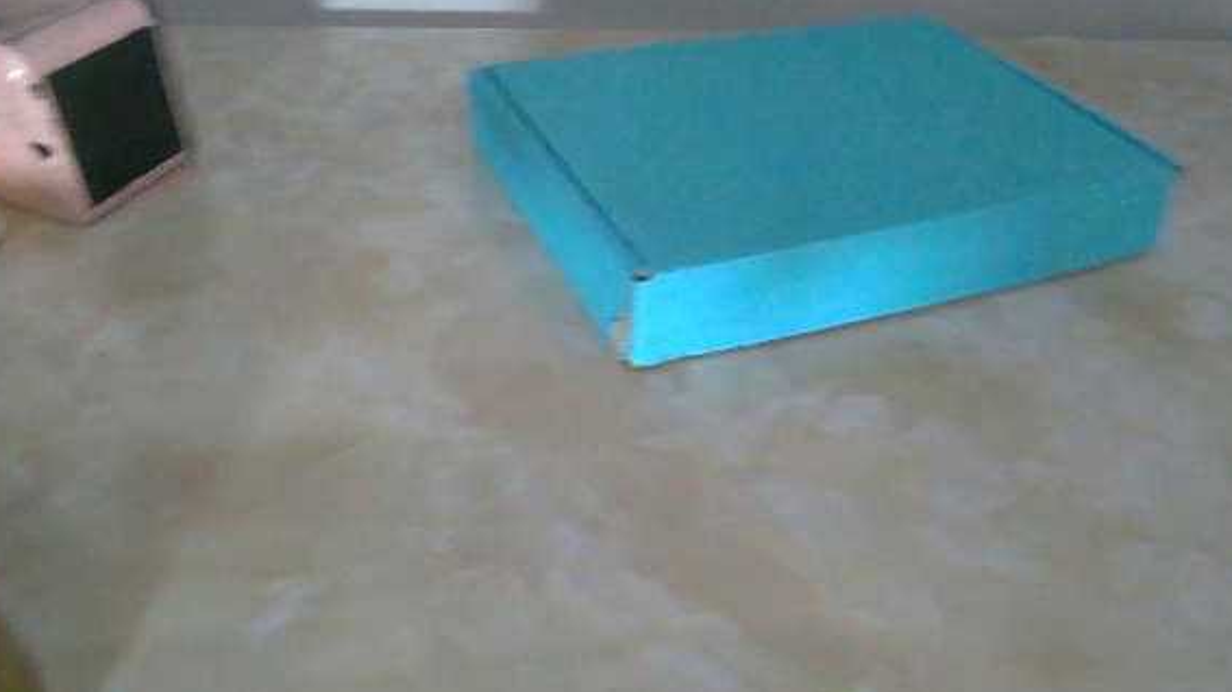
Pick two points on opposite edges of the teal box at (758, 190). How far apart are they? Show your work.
Physical span ≈ 20.4 cm
Edges: (530, 220), (1141, 141)
Span in the image = √((1141 − 530)² + (220 − 141)²) = 616 px
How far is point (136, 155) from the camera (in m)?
0.272
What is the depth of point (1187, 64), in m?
0.409
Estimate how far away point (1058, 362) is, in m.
0.248
